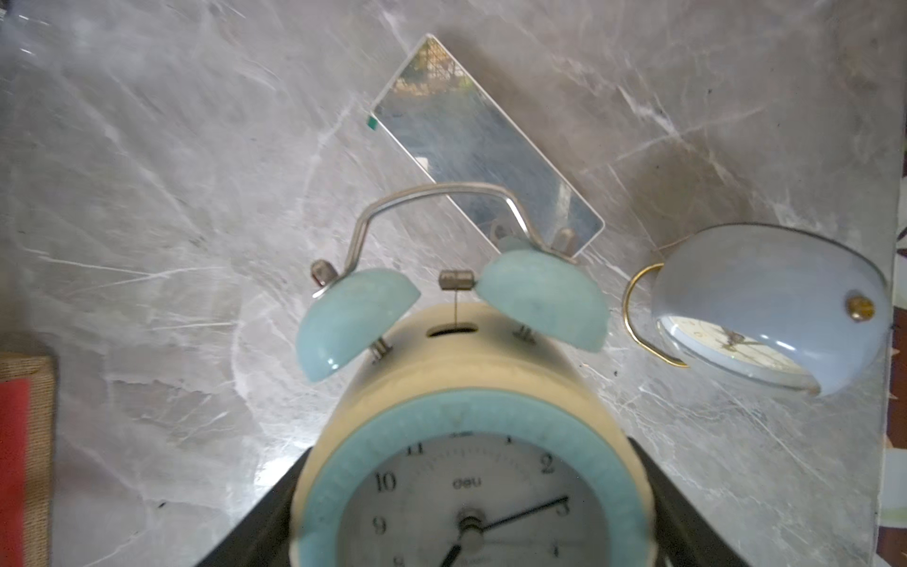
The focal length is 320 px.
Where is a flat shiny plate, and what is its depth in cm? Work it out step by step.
Pixel: (485, 142)
Edges: (394, 76), (593, 240)
Size in the image = √((593 - 394)² + (240 - 76)²) = 258 px
True size ≈ 16.3 cm
Distance = focal length × true size / size in the image = 320 × 16.3 / 258 = 20.2 cm
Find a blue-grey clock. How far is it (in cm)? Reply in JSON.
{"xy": [766, 303], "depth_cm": 13.8}
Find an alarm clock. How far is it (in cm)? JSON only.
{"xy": [461, 431], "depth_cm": 6.7}
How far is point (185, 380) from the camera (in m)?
0.234
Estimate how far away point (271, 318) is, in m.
0.232
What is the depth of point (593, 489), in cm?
7.0
